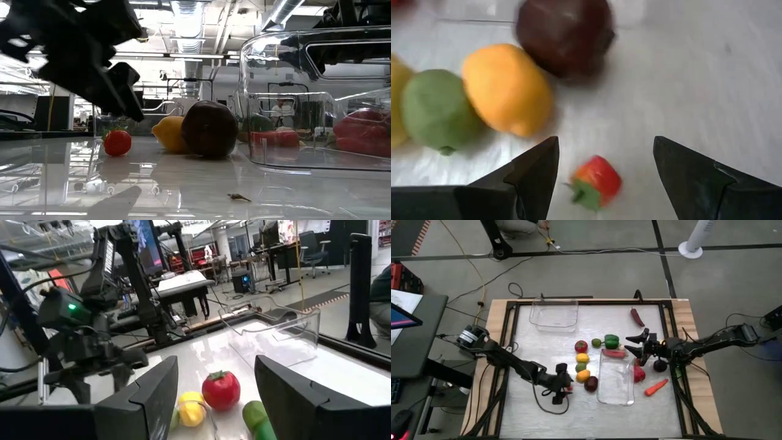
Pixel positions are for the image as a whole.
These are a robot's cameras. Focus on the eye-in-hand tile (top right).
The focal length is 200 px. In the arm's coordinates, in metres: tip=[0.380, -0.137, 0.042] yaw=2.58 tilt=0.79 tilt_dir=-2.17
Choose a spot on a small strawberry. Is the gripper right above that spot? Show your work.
Small strawberry: at (594, 181)
Where the gripper would land: (602, 157)
Gap right in the picture ≈ -0.005 m
Gap up in the picture ≈ -0.016 m
Picture right, in the arm's axes = (cos(yaw), sin(yaw)) = (cos(2.58), sin(2.58)) = (-0.846, 0.533)
Picture up, in the arm's axes = (-sin(yaw), cos(yaw)) = (-0.533, -0.846)
Move = gap right × picture right + gap up × picture up = -0.005 × (-0.846, 0.533) + (-0.016) × (-0.533, -0.846) = (0.013, 0.011) m
Target = tip + move = (0.380, -0.137) + (0.013, 0.011) = (0.393, -0.126) m
Length of the move = √(0.013² + 0.011²) = 0.017 m
Lined up (within 0.02 m)? 0.017 < 0.02, so yes
